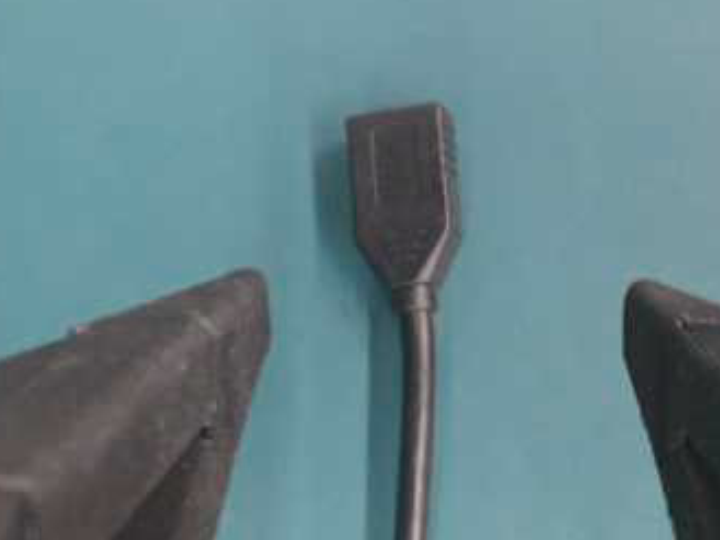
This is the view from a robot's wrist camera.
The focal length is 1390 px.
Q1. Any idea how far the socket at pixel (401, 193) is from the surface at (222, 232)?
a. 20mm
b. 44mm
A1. b

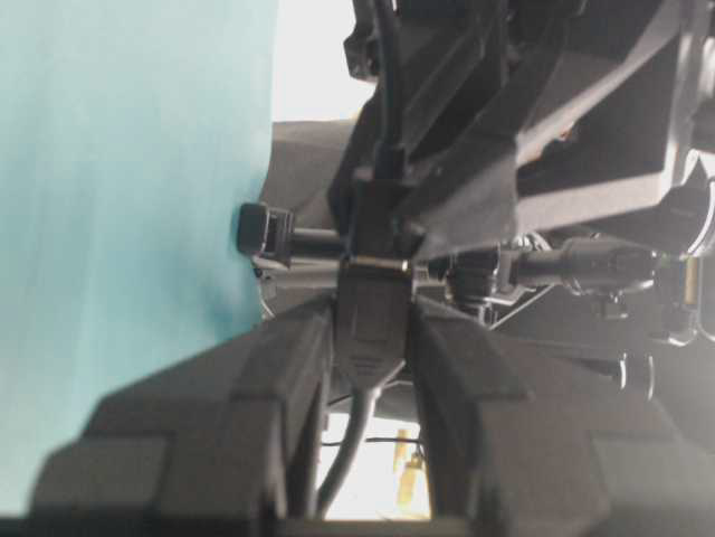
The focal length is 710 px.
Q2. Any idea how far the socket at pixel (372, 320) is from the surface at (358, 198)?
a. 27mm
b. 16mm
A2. a

